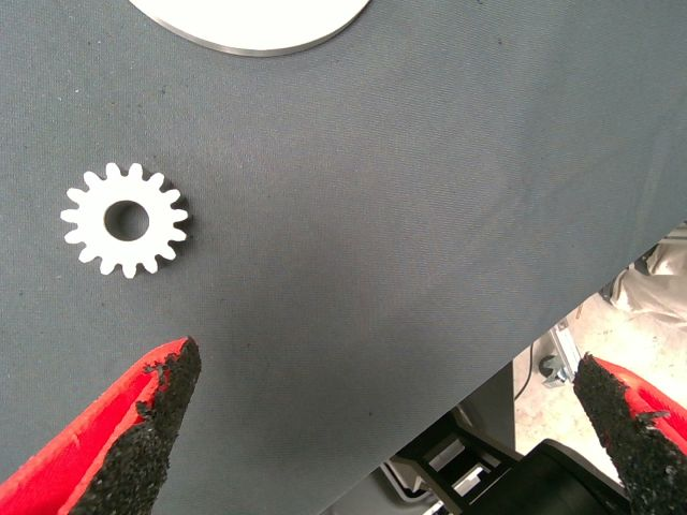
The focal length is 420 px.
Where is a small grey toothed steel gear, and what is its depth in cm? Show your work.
Pixel: (118, 188)
Edges: (100, 263), (144, 180)
Apparent size = sqrt((144 - 100)^2 + (263 - 180)^2) = 94 px
True size: about 3.3 cm
Depth = focal length * true size / apparent size = 420 * 3.3 / 94 = 14.7 cm
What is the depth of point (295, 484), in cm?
19.9
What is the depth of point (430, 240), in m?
0.212
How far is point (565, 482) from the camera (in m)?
0.434
